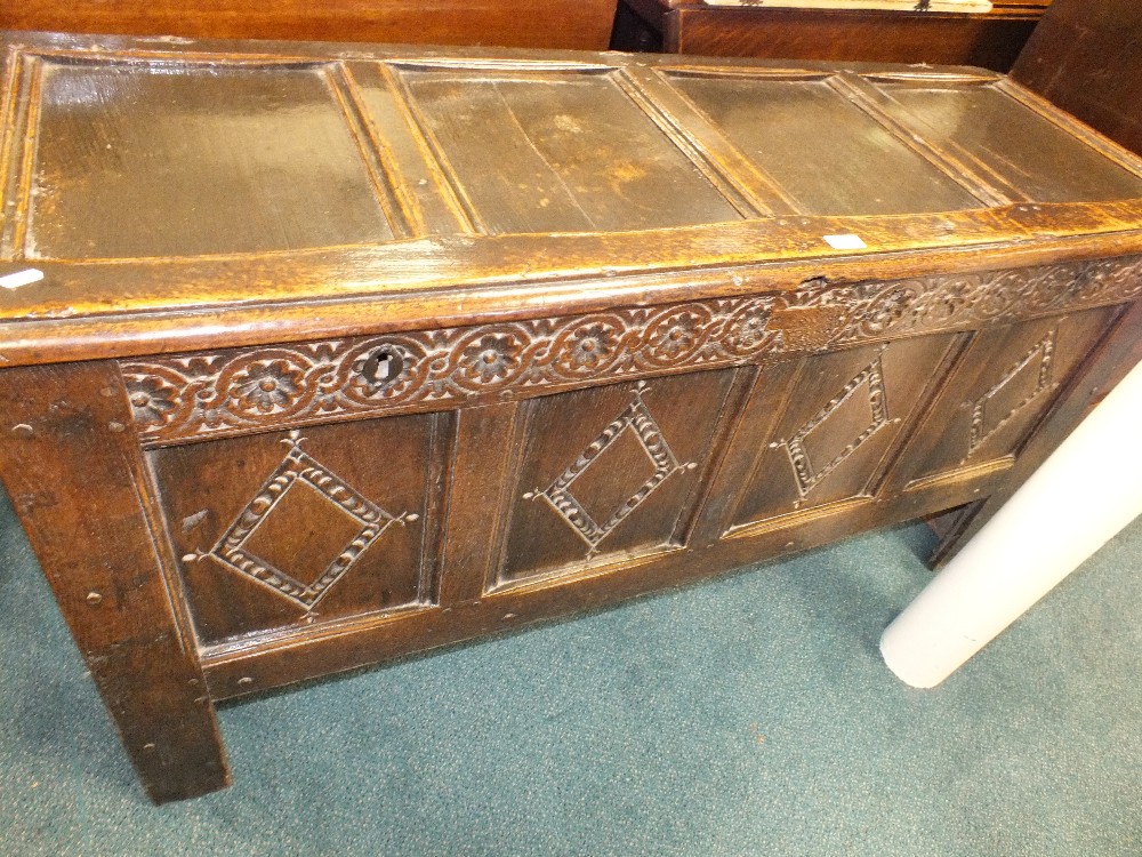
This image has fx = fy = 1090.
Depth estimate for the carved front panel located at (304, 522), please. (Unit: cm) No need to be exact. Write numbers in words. ninety-eight centimetres
